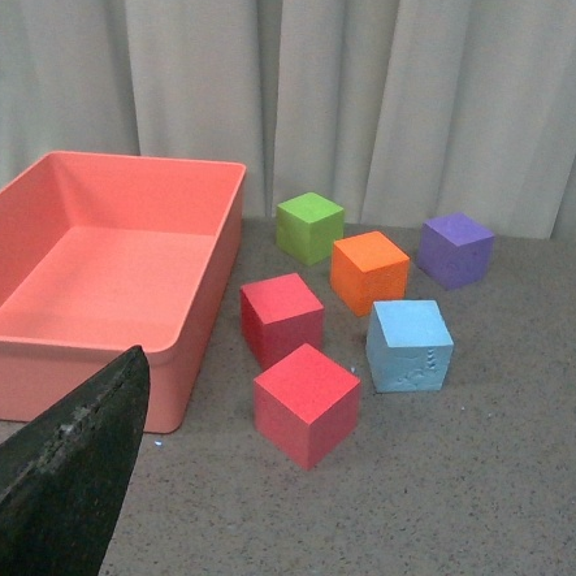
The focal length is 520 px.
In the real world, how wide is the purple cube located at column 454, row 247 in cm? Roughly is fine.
8 centimeters
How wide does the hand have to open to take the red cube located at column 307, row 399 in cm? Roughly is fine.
8 centimeters
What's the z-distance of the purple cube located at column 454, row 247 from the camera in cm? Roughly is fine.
57 centimeters
